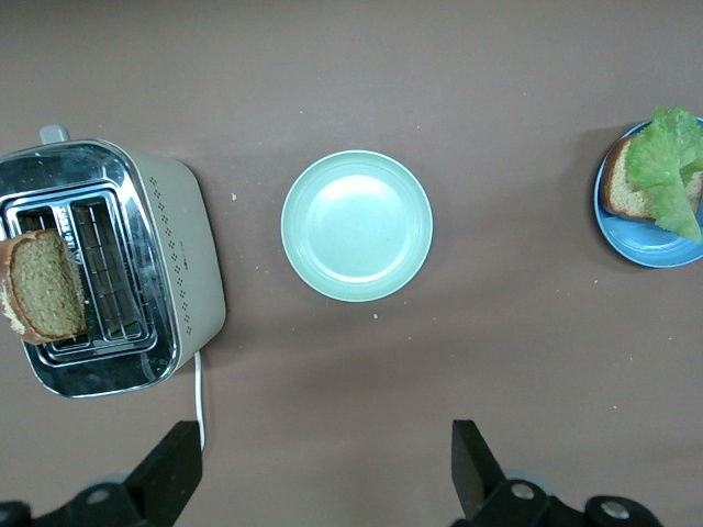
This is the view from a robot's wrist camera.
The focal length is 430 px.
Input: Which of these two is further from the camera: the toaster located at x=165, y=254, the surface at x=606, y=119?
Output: the surface at x=606, y=119
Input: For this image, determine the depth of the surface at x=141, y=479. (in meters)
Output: 0.114 meters
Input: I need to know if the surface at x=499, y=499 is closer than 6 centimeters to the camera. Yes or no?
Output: no
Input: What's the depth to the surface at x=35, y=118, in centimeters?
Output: 56.3 centimeters
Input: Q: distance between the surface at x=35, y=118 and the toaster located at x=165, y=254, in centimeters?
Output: 33.6 centimeters
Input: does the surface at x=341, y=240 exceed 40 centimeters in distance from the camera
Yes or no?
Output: yes
